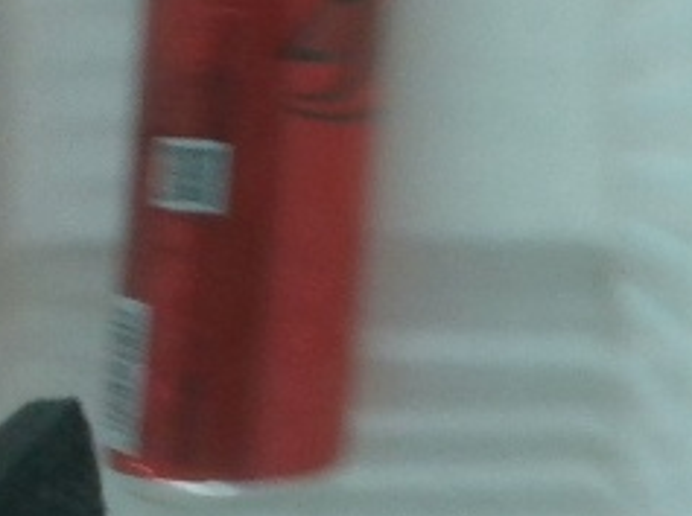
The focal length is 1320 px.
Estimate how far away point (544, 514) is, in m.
0.322
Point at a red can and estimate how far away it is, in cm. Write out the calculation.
Pixel: (249, 161)
Edge pixels: (138, 153), (373, 173)
Size in the image = √((373 - 138)² + (173 - 153)²) = 236 px
True size ≈ 4.9 cm
Distance = focal length · true size / size in the image = 1320 · 4.9 / 236 = 27.4 cm
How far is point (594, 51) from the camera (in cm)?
33.1
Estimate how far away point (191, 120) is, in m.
0.261
